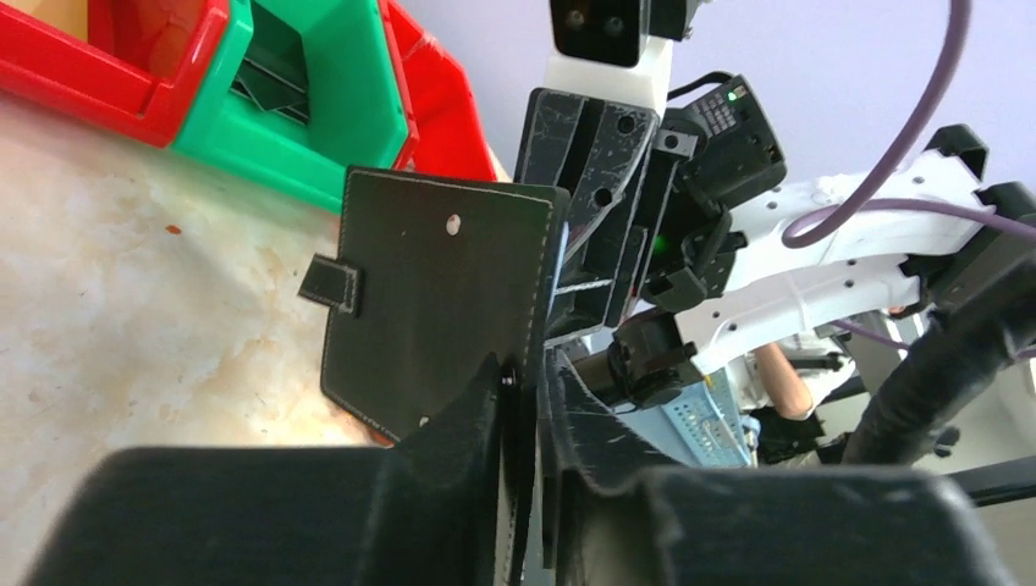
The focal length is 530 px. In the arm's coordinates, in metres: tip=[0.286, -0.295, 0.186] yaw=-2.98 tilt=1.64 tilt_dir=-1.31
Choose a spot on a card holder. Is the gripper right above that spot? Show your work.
Card holder: pixel (441, 307)
Where the gripper would land: (390, 424)
Offset right in the image ~ -0.022 m, ignoring height (the point only appears right of the landing spot because of the viewpoint)
Offset up in the image ~ 0.013 m
Image right, in the arm's axes = (cos(yaw), sin(yaw)) = (cos(-2.98), sin(-2.98)) = (-0.987, -0.161)
Image up, in the arm's axes = (-sin(yaw), cos(yaw)) = (0.161, -0.987)
Move = offset right * image right + offset up * image up = -0.022 * (-0.987, -0.161) + 0.013 * (0.161, -0.987) = (0.024, -0.009) m
Target = tip + move = (0.286, -0.295) + (0.024, -0.009) = (0.310, -0.304) m
Distance to move = sqrt(0.024**2 + (-0.009)**2) = 0.026 m
Lined up (within 0.02 m)? 0.026 >= 0.02, so no
